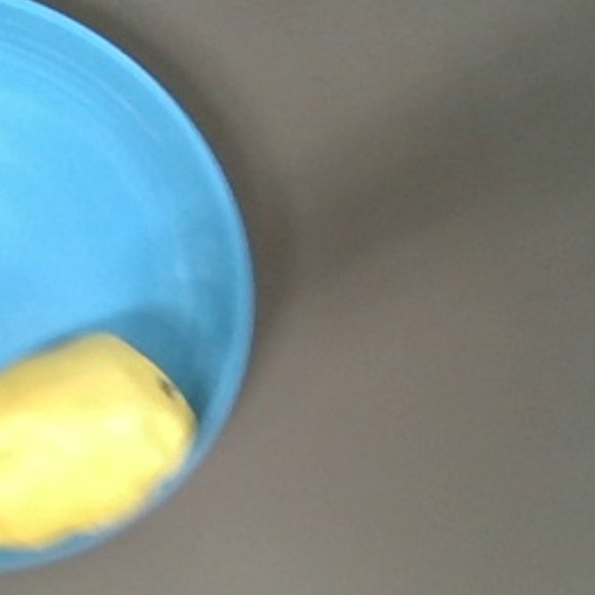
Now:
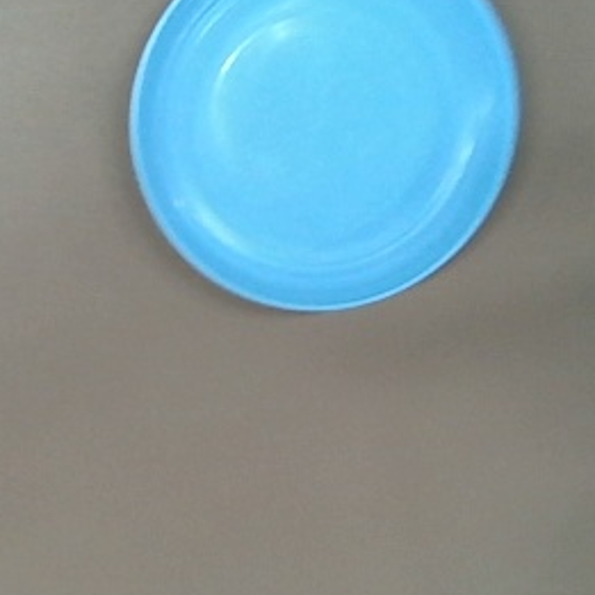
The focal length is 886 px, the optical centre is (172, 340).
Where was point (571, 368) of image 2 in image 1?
[424, 529]
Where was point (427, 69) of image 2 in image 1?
[91, 174]
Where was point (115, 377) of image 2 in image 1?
out of view
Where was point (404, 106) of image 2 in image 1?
[73, 235]
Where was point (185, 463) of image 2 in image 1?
out of view
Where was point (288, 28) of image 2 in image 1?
out of view
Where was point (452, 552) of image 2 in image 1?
out of view
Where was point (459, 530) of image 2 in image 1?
out of view
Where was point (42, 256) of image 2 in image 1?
out of view
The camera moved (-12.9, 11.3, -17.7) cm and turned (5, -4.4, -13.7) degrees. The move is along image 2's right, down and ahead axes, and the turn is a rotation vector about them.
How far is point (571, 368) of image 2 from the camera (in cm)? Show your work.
Match in image 1: (424, 529)
Lens distortion: small
Without the rotation = (424, 529) rotated by (-5, 4.4, 13.7) degrees = (442, 682)
Shift in y = 682 - 368 = 314 px
Pixels from centre = 682 - 340 = 342 px
Depth = (focal length * move down - pixels from centre * move ahead) / shift = (886 * 11.3 - 342 * (-17.7)) / 314 = (10011.8 - (-6053.4)) / 314 = 16065.2 / 314 = 51.2 cm
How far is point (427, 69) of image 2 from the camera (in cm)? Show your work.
Match in image 1: (91, 174)
Lens distortion: small
Without the rotation = (91, 174) rotated by (-5, 4.4, 13.7) degrees = (191, 246)
Shift in x = 191 - 427 = -236 px
Pixels from centre = 191 - 172 = 19 px
Depth = (focal length * move right - pixels from centre * move ahead) / shift = (886 * (-12.9) - 19 * (-17.7)) / (-236) = (-11429.4 - (-336.3)) / (-236) = -11093.1 / (-236) = 47.0 cm
